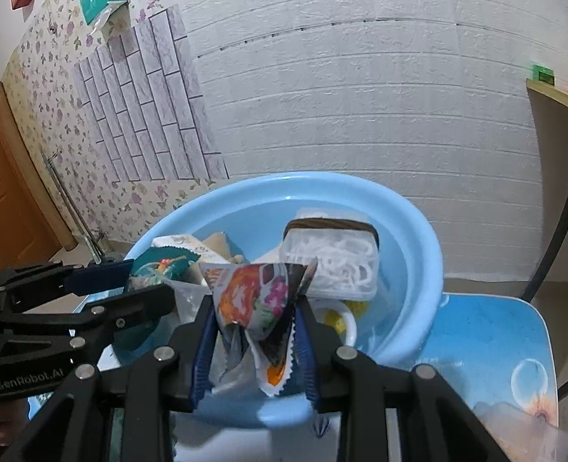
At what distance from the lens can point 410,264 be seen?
0.577 ft

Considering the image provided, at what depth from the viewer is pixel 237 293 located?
105 millimetres

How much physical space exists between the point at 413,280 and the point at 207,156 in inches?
30.91

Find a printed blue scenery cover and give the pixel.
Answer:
(490,331)

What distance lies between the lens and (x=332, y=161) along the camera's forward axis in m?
0.703

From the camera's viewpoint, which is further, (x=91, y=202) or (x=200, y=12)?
(x=91, y=202)

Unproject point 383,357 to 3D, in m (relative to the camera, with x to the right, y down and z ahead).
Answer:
(0.047, 0.057, 0.107)

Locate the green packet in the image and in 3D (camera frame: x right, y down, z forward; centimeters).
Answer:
(162, 263), at (-7.9, 2.2, 16.3)

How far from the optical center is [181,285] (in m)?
0.140

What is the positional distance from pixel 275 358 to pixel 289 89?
2.148 feet

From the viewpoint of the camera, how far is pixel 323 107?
2.026ft

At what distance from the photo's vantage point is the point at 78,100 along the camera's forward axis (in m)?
0.798

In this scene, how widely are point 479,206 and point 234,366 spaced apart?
78.8cm

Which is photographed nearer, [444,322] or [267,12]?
[444,322]

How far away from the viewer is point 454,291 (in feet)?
2.540

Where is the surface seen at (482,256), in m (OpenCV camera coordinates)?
(0.658, 0.080, 0.701)

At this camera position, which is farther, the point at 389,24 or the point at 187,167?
the point at 187,167

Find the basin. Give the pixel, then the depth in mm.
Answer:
(416, 235), 179 mm

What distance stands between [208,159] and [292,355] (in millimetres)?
814

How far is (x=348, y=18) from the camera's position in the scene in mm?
454
